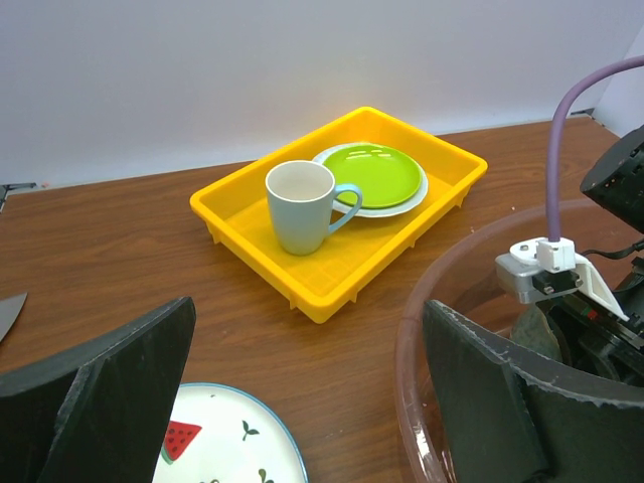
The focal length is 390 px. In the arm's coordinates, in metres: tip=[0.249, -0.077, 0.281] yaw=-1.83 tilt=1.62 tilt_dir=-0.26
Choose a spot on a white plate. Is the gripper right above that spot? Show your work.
White plate: at (243, 443)
Where the gripper would land: below the image
Gap right in the image: about -0.057 m
Gap up in the image: about 0.025 m
Image right, in the arm's axes = (cos(yaw), sin(yaw)) = (cos(-1.83), sin(-1.83)) = (-0.256, -0.967)
Image up, in the arm's axes = (-sin(yaw), cos(yaw)) = (0.967, -0.256)
Move = gap right * image right + gap up * image up = -0.057 * (-0.256, -0.967) + 0.025 * (0.967, -0.256) = (0.039, 0.049) m
New position = tip + move = (0.249, -0.077) + (0.039, 0.049) = (0.288, -0.028) m
Distance to move = sqrt(0.039^2 + 0.049^2) = 0.063 m
Lined up (within 0.02 m)? 0.063 >= 0.02, so no
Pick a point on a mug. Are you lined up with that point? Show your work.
Mug: at (303, 190)
Where the gripper would land: below the image
Gap right in the image: about -0.015 m
Gap up in the image: about 0.315 m
Image right, in the arm's axes = (cos(yaw), sin(yaw)) = (cos(-1.83), sin(-1.83)) = (-0.256, -0.967)
Image up, in the arm's axes = (-sin(yaw), cos(yaw)) = (0.967, -0.256)
Move = gap right * image right + gap up * image up = -0.015 * (-0.256, -0.967) + 0.315 * (0.967, -0.256) = (0.308, -0.066) m
New position = tip + move = (0.249, -0.077) + (0.308, -0.066) = (0.557, -0.143) m
Distance to move = sqrt(0.308^2 + (-0.066)^2) = 0.315 m
Lined up (within 0.02 m)? 0.315 >= 0.02, so no
